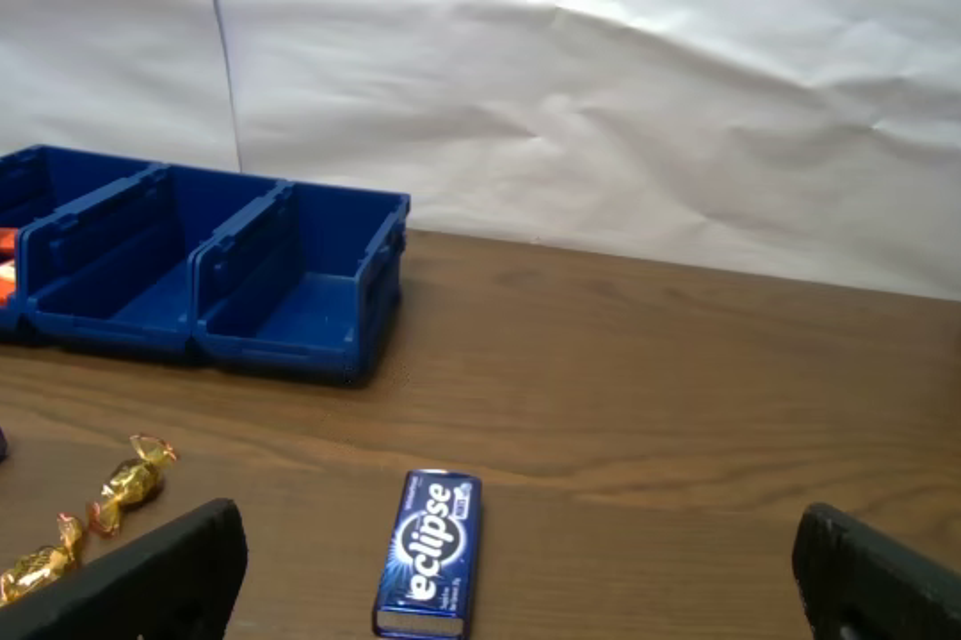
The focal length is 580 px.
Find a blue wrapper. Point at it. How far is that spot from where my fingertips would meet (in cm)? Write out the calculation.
Where the fingertips would meet: at (525, 504), depth: about 9.9 cm
Blue wrapper: at (422, 610), depth: about 23.0 cm
Ahead = object depth - fingertip depth = 23.0 - 9.9 = 13.1 cm
Right of the fingertips: about -4.0 cm
Down from the fingertips: about 8.2 cm
Total distance = sqrt(ahead^2 + right^2 + down^2) = sqrt(13.1^2 + (-4.0)^2 + 8.2^2) = 16.0 cm
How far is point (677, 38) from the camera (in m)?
0.50
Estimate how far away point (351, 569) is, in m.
0.27
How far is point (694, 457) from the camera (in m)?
0.37
